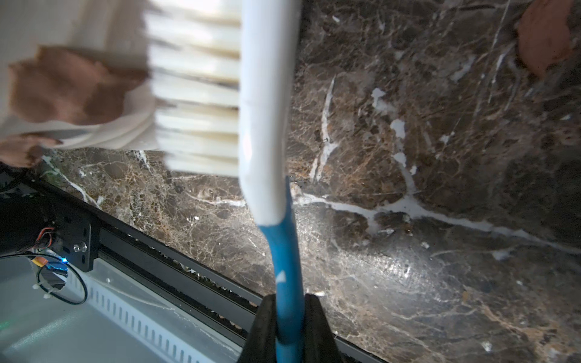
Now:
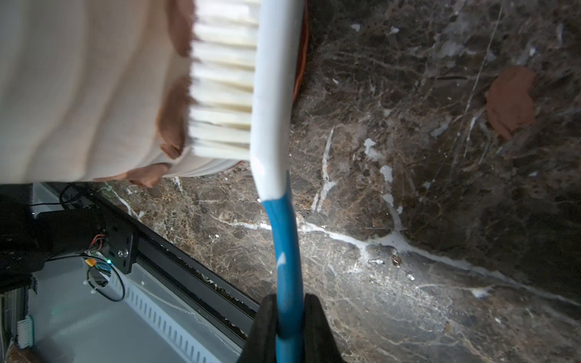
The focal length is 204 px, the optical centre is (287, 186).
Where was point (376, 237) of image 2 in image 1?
[386, 203]
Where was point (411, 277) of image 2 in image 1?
[426, 245]
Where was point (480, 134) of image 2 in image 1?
[508, 74]
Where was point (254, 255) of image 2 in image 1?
[243, 237]
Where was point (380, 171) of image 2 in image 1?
[391, 126]
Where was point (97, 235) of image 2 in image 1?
[44, 228]
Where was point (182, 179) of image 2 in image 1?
[148, 153]
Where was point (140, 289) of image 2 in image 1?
[106, 287]
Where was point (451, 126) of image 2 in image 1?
[474, 67]
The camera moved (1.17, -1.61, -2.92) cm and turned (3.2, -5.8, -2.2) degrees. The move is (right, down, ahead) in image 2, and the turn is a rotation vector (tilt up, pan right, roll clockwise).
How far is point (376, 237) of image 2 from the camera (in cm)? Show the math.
Same point in image 1: (386, 203)
Lens distortion: small
With the camera's turn undone = (386, 203) rotated by (-3.2, 5.8, 2.2) degrees = (413, 220)
Shift in x = 413 − 376 = 37 px
Pixels from centre = 413 − 287 = 126 px
Depth = (focal length × move right − pixels from centre × move ahead) / shift = (204 × 1.17 − 126 × (-2.92)) / 37 = (238.68 − (-367.92)) / 37 = 606.6 / 37 = 16.4 cm
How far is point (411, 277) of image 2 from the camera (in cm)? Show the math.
Same point in image 1: (426, 245)
Lens distortion: small, but non-square pixels can throw off triangulation
Estimated depth ≈ 15.6 cm
